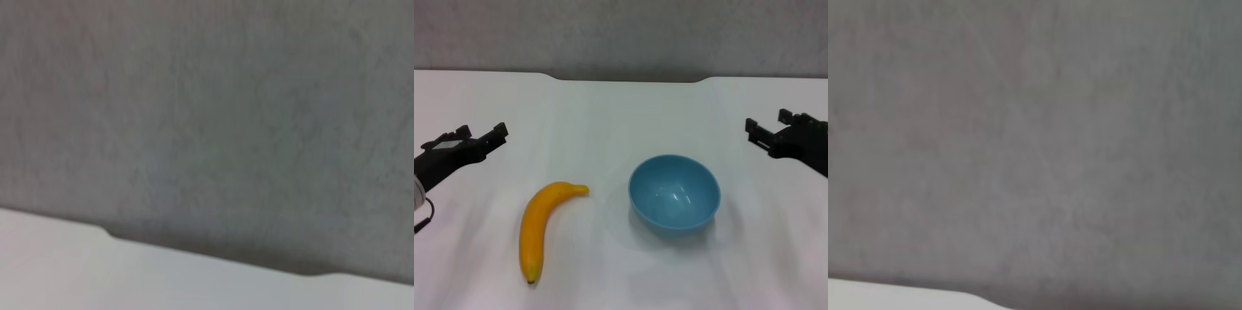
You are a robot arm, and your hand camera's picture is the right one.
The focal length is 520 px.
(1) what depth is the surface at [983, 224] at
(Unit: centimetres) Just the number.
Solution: 53.2
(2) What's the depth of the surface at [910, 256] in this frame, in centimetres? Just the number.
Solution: 52.6
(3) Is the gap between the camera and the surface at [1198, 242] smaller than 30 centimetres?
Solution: no
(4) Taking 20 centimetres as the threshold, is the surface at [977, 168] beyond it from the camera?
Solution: yes
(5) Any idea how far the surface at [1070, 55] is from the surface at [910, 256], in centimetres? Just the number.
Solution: 25.4
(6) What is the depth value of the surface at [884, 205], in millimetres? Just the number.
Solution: 503
